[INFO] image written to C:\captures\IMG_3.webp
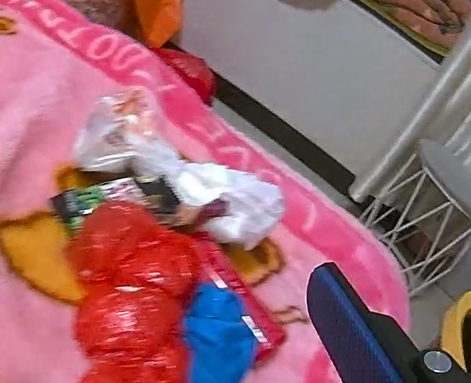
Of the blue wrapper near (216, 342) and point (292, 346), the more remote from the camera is point (292, 346).
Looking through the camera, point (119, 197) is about 0.27 m away.
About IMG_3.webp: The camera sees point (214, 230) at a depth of 0.29 m.
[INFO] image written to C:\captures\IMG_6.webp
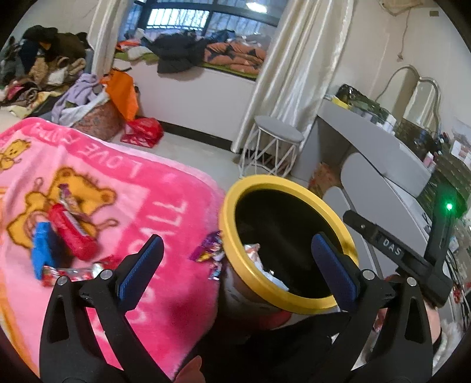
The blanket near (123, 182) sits 0.28 m from the camera.
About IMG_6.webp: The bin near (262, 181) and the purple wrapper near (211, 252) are 0.18 m apart.
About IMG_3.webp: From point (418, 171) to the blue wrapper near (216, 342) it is 1.16 m.
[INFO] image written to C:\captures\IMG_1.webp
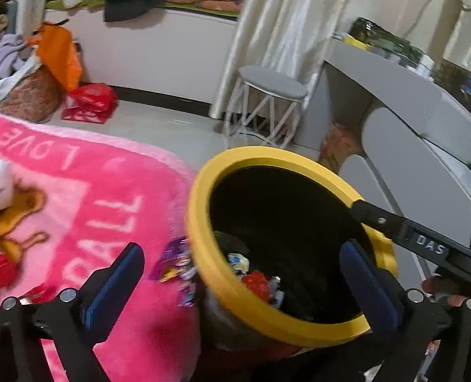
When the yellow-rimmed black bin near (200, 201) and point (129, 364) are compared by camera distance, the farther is the yellow-rimmed black bin near (200, 201).
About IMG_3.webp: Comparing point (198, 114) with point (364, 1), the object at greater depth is point (364, 1).
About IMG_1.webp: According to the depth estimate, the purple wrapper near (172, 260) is 0.19 m from the camera.
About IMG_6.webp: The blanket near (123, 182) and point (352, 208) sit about 0.78 m from each other.
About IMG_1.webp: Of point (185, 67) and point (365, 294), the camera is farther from point (185, 67).
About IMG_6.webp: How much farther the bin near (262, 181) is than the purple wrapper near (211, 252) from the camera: 0.13 m.
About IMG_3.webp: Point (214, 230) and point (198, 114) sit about 0.18 m from each other.
